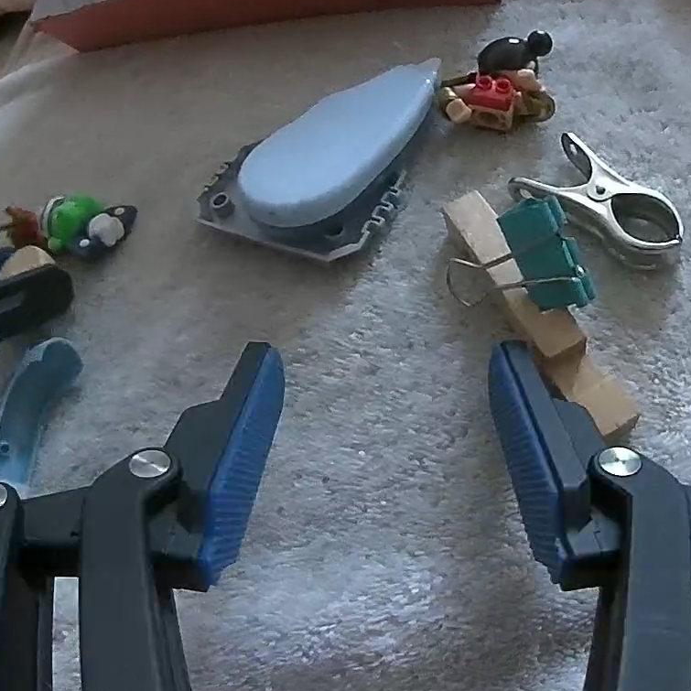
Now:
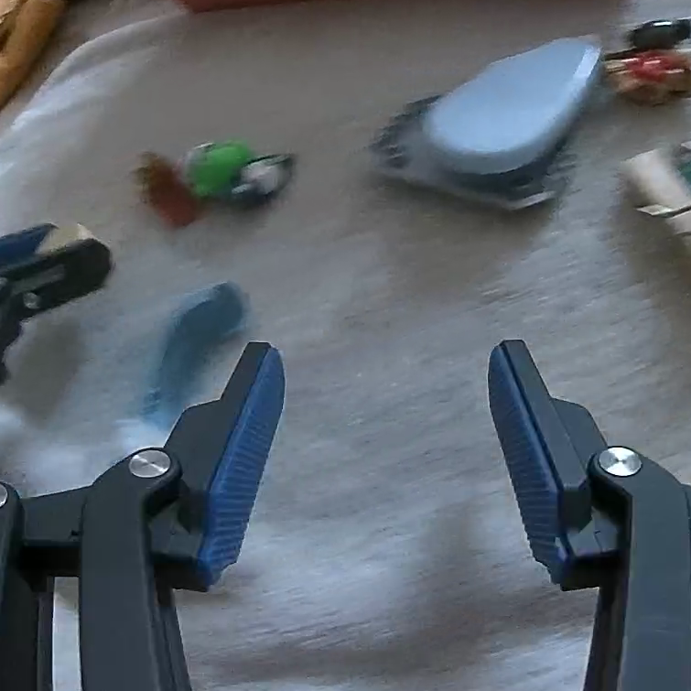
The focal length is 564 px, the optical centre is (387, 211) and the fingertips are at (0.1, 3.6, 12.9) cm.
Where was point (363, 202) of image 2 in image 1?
[188, 256]
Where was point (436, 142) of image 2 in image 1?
[249, 191]
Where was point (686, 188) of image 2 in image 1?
[501, 236]
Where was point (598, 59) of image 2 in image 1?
[432, 88]
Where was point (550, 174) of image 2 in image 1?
[366, 221]
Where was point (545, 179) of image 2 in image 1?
[359, 227]
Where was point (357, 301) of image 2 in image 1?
[173, 359]
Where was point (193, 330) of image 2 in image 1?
[34, 385]
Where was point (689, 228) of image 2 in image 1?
[507, 281]
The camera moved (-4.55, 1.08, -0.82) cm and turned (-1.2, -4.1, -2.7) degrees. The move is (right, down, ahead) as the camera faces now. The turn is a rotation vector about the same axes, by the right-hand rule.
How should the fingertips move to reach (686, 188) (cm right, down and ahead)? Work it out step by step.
Same point in image 1: (501, 236)
Lens distortion: too large to triangulate
Estimated depth ≈ 14.8 cm
Right of the camera ≈ 8.7 cm
Down from the camera ≈ -0.7 cm
From the fingertips = (right, down, depth) − fingertips = (8.7, -0.7, 14.8) − (0.1, 3.6, 12.9) = (8.6, -4.3, 1.9) cm
If I closed now, would that point be between the fingertips? no
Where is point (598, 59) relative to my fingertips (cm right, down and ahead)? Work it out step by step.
Same point in image 1: (432, 88)
Lens distortion: too large to triangulate
Estimated depth ≈ 18.7 cm
Right of the camera ≈ 7.5 cm
Down from the camera ≈ -5.4 cm
From the fingertips = (right, down, depth) − fingertips = (7.5, -5.4, 18.7) − (0.1, 3.6, 12.9) = (7.4, -9.0, 5.8) cm
If I closed now, would that point be between the fingertips? no
